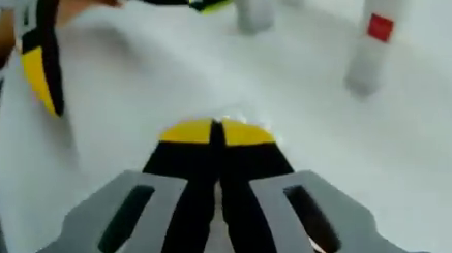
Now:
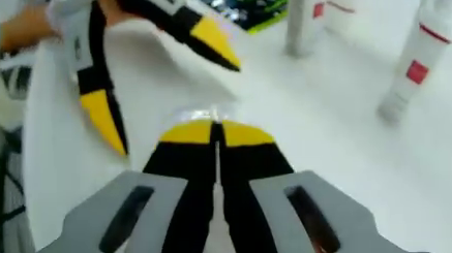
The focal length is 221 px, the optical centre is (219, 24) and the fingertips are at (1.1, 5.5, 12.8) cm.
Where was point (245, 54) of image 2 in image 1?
[197, 34]
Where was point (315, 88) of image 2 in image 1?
[274, 62]
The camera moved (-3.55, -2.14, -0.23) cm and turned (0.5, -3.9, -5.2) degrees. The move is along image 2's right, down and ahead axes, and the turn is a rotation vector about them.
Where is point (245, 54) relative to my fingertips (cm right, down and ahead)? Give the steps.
In image 1: (197, 34)
Lens distortion: small
Corrected for the turn = (197, 34) rotated by (-0.5, 3.9, 5.2) degrees = (211, 35)
Shift in x = 211 - 245 = -34 px
Pixels from centre = 211 - 219 = -8 px
Depth = (focal length × move right - pixels from centre × move ahead) / shift = (221 × (-3.55) - (-8) × (-0.23)) / (-34) = (-784.55 - 1.84) / (-34) = -786.39 / (-34) = 23.1 cm
Right of the camera = (x - centre x) × depth / focal length = (245 - 219) × 23.1 / 221 = 2.7 cm
Down from the camera = (y - centre y) × depth / focal length = (54 - 24) × 23.1 / 221 = 3.1 cm
From the fingertips = (right, down, depth) - fingertips = (2.7, 3.1, 23.1) - (1.1, 5.5, 12.8) = (1.6, -2.4, 10.3) cm
Would the fingertips close on that exact spot? no
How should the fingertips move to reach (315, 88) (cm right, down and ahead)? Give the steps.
In image 1: (274, 62)
Lens distortion: too large to triangulate
Depth by eye ≈ 17.8 cm
Right of the camera ≈ 8.6 cm
Down from the camera ≈ 5.8 cm
From the fingertips = (right, down, depth) - fingertips = (8.6, 5.8, 17.8) - (1.1, 5.5, 12.8) = (7.5, 0.3, 5.0) cm
Would the fingertips close on that exact spot? no
